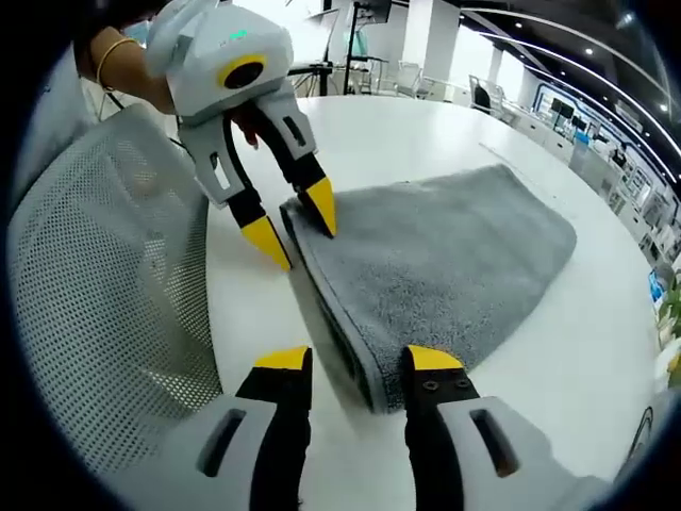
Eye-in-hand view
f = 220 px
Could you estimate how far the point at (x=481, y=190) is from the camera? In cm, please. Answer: 24.7 centimetres
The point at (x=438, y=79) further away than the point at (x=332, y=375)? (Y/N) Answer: Y
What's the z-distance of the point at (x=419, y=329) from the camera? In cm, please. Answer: 13.0 centimetres
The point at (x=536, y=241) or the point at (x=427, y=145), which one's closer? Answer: the point at (x=536, y=241)
